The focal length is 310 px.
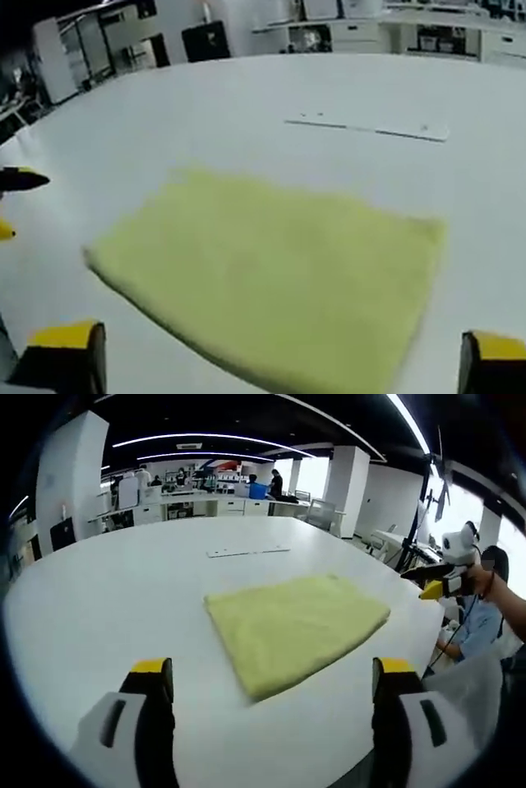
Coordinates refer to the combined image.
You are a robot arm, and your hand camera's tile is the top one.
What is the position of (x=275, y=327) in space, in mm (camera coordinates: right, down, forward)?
(9, 106, 241)

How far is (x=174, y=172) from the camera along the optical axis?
0.49m

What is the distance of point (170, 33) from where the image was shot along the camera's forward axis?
281.1 cm

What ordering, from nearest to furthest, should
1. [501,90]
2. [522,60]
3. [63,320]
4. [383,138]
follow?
[63,320]
[383,138]
[501,90]
[522,60]

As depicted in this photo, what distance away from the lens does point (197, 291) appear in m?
0.29

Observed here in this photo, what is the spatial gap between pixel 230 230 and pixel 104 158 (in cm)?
42.4

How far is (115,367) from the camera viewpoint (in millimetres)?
225

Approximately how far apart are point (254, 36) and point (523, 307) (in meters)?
2.99

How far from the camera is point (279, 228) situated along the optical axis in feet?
1.09

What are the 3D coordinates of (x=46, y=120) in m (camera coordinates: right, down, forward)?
(-1.053, -0.357, 1.230)

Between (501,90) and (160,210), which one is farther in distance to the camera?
(501,90)

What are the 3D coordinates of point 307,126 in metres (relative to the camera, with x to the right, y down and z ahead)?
(0.079, -0.126, 0.546)

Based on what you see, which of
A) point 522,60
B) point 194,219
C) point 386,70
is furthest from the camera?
point 522,60

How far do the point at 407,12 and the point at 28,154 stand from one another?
289.4 cm

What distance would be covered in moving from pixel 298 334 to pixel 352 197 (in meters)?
0.18

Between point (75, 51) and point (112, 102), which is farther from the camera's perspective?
point (75, 51)

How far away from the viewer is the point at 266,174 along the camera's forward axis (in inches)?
17.01

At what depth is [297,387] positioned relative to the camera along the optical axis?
19.4 cm

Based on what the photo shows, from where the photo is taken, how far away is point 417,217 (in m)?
0.31

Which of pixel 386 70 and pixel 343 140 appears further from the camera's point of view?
pixel 386 70

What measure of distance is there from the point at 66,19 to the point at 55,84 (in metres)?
1.29

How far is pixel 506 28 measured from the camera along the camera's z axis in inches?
58.01

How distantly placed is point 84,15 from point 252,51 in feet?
14.82
